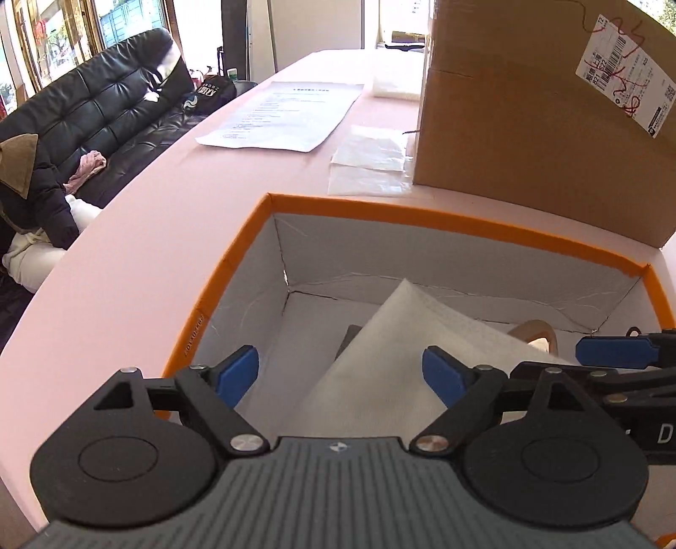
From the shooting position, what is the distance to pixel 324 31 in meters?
1.233

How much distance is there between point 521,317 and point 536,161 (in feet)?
0.599

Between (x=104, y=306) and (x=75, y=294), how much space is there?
6.4cm

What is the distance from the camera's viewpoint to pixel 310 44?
4.307 feet

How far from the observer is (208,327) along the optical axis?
15.2 cm

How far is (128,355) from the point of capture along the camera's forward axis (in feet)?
0.768

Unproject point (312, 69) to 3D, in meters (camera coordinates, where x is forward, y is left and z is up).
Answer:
(0.672, 0.068, 0.518)

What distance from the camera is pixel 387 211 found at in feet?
0.596

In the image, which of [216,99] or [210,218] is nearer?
[210,218]

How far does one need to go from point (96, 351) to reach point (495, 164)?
458 millimetres

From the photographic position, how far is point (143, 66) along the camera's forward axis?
4.086 feet

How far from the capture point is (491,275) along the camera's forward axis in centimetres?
20.2

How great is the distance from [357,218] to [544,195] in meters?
0.273

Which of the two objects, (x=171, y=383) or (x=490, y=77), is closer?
(x=171, y=383)

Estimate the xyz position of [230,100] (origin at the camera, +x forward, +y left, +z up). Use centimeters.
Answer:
(137.6, 55.7, 90.1)

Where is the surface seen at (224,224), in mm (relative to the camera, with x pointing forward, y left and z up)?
(331, 126, 57)

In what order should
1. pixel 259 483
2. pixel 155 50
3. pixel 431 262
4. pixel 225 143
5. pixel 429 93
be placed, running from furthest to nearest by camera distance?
pixel 155 50 → pixel 225 143 → pixel 429 93 → pixel 431 262 → pixel 259 483

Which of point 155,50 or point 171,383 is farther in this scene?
point 155,50

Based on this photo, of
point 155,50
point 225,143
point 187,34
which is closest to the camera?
point 225,143

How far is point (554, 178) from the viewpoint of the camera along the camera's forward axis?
289 millimetres

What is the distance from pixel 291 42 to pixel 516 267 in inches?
67.05

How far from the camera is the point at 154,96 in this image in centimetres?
136.0

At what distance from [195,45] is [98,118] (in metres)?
1.206
